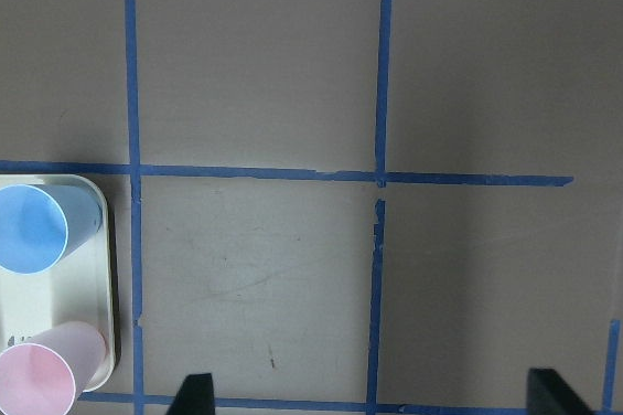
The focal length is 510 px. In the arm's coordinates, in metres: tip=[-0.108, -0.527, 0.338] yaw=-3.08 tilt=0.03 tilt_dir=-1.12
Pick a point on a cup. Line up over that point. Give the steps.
Cup: at (40, 375)
Where the gripper would land: (348, 227)
Offset right in the image ≈ -0.288 m
Offset up in the image ≈ -0.125 m
Image right, in the arm's axes = (cos(yaw), sin(yaw)) = (cos(-3.08), sin(-3.08)) = (-0.998, -0.062)
Image up, in the arm's axes = (-sin(yaw), cos(yaw)) = (0.062, -0.998)
Move = offset right × image right + offset up × image up = -0.288 × (-0.998, -0.062) + (-0.125) × (0.062, -0.998) = (0.280, 0.143) m
New position = tip + move = (-0.108, -0.527) + (0.280, 0.143) = (0.172, -0.384) m
Distance to move = √(0.280² + 0.143²) = 0.314 m
Lined up before the move (within 0.02 m)? 0.314 ≥ 0.02, so no
